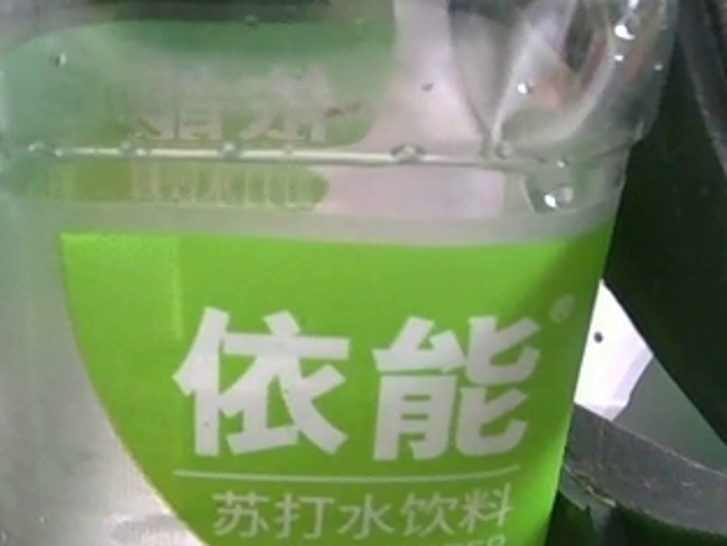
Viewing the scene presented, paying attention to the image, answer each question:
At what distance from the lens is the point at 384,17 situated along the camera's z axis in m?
0.06

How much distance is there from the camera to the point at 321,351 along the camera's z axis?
0.06 m

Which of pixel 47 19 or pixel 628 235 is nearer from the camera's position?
pixel 47 19

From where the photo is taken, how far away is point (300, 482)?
68 millimetres

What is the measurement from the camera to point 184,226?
2.33 inches

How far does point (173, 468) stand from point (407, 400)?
0.060 ft

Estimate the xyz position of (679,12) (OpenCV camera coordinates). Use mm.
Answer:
(21, -18, 64)

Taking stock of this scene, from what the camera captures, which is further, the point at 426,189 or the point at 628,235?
the point at 628,235

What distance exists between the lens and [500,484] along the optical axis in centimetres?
7.3

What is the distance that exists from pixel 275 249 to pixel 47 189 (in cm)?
1.6

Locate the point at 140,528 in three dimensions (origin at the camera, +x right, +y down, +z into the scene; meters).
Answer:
(-0.017, 0.020, 0.070)

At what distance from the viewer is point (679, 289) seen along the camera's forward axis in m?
0.07

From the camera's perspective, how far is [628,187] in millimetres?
76

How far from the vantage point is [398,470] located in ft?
0.22

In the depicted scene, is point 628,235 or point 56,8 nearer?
point 56,8

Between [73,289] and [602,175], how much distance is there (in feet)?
0.12

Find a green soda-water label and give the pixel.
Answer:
(326, 400)
